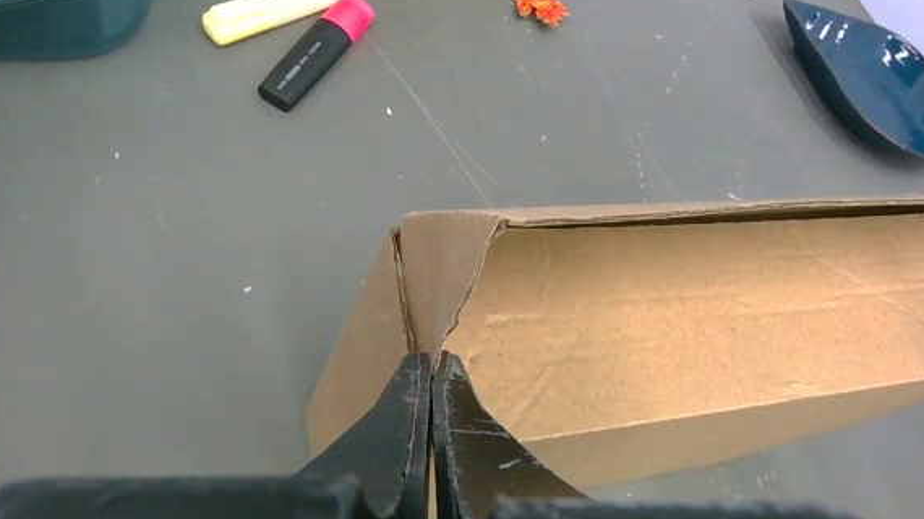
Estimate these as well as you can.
<question>Without any mirroring error, which side of the gripper does the pink highlighter at column 346, row 21 show up on in the camera image, right or left?</question>
<answer>left</answer>
<question>Which of the image's two halves, right or left, should you print if you want the yellow highlighter at column 231, row 21 in the print?</question>
<answer>left</answer>
